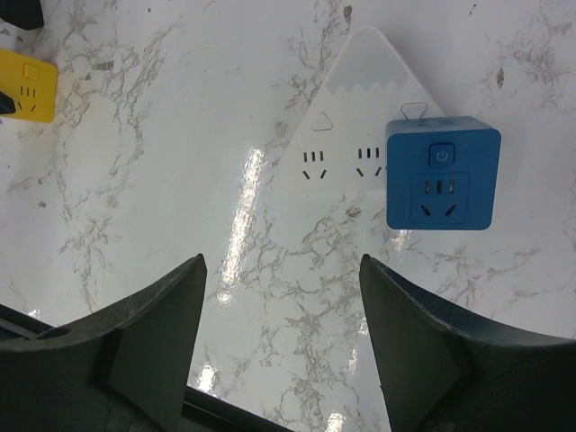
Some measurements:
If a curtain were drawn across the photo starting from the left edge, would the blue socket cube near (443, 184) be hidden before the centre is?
no
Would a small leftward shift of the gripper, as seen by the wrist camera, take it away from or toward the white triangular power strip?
away from
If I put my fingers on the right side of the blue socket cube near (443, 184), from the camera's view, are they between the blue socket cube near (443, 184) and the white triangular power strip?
no
